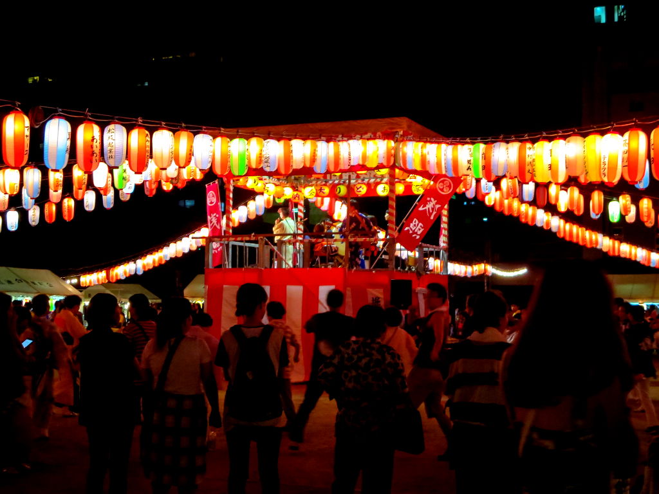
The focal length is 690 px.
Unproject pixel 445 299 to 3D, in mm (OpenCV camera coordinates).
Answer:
(1277, 576, 7539)

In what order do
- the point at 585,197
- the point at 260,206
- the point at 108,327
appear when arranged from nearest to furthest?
1. the point at 108,327
2. the point at 260,206
3. the point at 585,197

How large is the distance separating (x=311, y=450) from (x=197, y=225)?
107 feet

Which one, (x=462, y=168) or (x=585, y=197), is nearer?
(x=462, y=168)

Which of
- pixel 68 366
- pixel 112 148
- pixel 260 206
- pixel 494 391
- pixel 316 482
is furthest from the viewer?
pixel 260 206

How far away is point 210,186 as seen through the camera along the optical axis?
52.6 feet

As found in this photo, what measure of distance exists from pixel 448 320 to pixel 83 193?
40.5 ft

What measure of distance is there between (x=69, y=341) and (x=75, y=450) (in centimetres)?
208

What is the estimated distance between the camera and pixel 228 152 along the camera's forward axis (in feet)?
44.3

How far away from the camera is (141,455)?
483 centimetres

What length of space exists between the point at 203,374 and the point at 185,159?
8835 millimetres

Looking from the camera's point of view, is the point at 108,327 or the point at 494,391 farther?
the point at 108,327

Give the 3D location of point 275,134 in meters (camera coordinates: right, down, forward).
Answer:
(-1.15, -2.39, 14.53)

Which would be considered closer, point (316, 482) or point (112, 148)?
point (316, 482)

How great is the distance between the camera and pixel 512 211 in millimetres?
22391

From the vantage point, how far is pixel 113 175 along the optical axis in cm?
1811

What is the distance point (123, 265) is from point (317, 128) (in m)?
16.4

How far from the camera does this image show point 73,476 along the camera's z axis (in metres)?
6.54

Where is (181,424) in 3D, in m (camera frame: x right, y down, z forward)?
(-1.03, 1.24, 4.78)

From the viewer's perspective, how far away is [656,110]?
3444 centimetres

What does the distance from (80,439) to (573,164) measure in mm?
9332

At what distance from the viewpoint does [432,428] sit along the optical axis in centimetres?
937

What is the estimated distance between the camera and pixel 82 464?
23.1ft
